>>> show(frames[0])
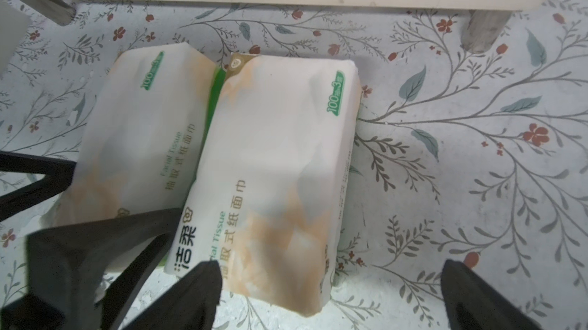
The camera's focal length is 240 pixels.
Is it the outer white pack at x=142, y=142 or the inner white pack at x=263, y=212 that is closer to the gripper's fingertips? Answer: inner white pack
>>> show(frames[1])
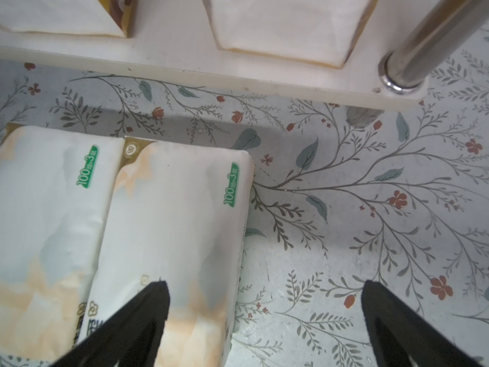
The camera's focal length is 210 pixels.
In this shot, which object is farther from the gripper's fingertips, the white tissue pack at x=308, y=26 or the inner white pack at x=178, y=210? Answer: white tissue pack
